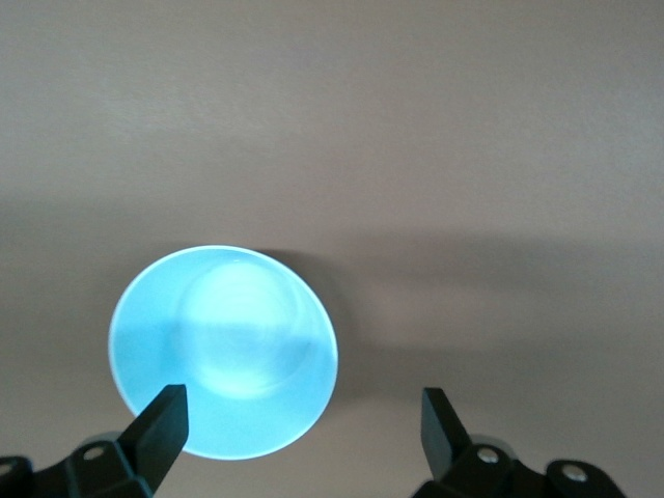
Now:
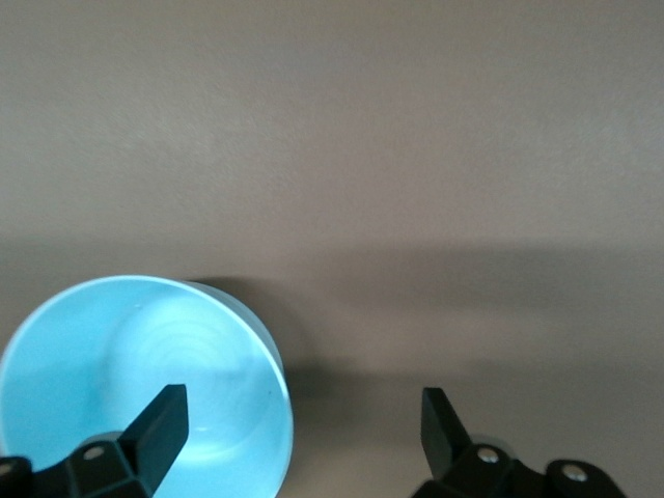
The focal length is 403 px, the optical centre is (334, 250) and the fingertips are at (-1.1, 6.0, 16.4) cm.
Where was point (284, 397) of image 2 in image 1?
[322, 349]
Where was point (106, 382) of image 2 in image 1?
[179, 331]
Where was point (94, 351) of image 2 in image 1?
[172, 306]
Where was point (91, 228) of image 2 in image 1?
[172, 203]
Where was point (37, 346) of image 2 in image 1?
[132, 305]
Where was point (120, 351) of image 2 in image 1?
[191, 305]
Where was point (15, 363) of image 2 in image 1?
[118, 320]
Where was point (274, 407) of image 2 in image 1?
[313, 355]
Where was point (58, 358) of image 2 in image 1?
[146, 313]
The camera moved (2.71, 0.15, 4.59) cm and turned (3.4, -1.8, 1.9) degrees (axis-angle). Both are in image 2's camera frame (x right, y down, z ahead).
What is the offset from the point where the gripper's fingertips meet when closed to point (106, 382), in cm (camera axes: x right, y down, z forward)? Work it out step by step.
Match in image 1: (179, 331)
Lens distortion: small
Without the rotation = (179, 331) rotated by (-3.4, 1.8, -1.9) degrees = (194, 360)
Disparity in x = 194 - 106 = 88 px
Pixels from centre = 194 - 334 = -140 px
Depth = (focal length * move right - pixels from centre * move ahead) / disparity = (403 * 2.71 - (-140) * 4.59) / 88 = (1092.13 - (-642.6)) / 88 = 1734.73 / 88 = 19.7 cm
Right of the camera ~ -11.3 cm
Down from the camera ~ 6.5 cm
Offset = (right, down, depth) - fingertips = (-11.3, 6.5, 19.7) - (-1.1, 6.0, 16.4) = (-10.2, 0.5, 3.3) cm
Is that point where the fingertips would close? no
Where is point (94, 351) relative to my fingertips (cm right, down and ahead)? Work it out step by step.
Match in image 1: (172, 306)
Lens distortion: small
Without the rotation = (172, 306) rotated by (-3.4, 1.8, -1.9) degrees = (187, 335)
Disparity in x = 187 - 94 = 93 px
Pixels from centre = 187 - 334 = -147 px
Depth = (focal length * move right - pixels from centre * move ahead) / disparity = (403 * 2.71 - (-147) * 4.59) / 93 = (1092.13 - (-674.73)) / 93 = 1766.86 / 93 = 19.0 cm
Right of the camera ~ -11.5 cm
Down from the camera ~ 4.8 cm
Offset = (right, down, depth) - fingertips = (-11.5, 4.8, 19.0) - (-1.1, 6.0, 16.4) = (-10.4, -1.2, 2.6) cm
Is that point where the fingertips would close? no
